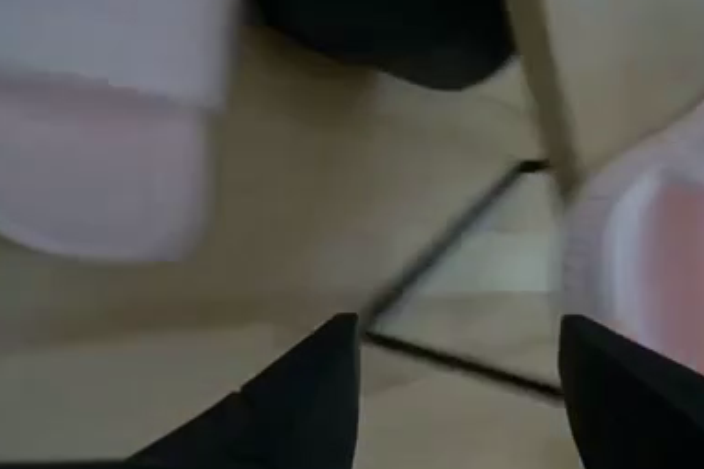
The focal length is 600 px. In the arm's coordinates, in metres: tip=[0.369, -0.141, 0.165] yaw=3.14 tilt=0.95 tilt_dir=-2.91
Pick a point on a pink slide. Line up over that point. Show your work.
Pink slide: pixel (37, 61)
Spot straight below the gripper: (66, 259)
Offset right in the image ≈ -0.011 m
Offset up in the image ≈ 0.062 m
Image right, in the arm's axes = (cos(yaw), sin(yaw)) = (cos(3.14), sin(3.14)) = (-1.000, 0.002)
Image up, in the arm's axes = (-sin(yaw), cos(yaw)) = (-0.002, -1.000)
Move = offset right × image right + offset up × image up = -0.011 × (-1.000, 0.002) + 0.062 × (-0.002, -1.000) = (0.011, -0.062) m
Goal = tip + move = (0.369, -0.141) + (0.011, -0.062) = (0.380, -0.203) m
Distance to move = √(0.011² + (-0.062)²) = 0.063 m
Already lined up (within 0.02 m)? 0.063 ≥ 0.02, so no
